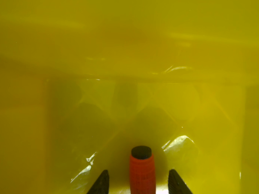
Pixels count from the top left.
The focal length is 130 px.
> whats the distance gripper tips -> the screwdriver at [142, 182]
10 mm
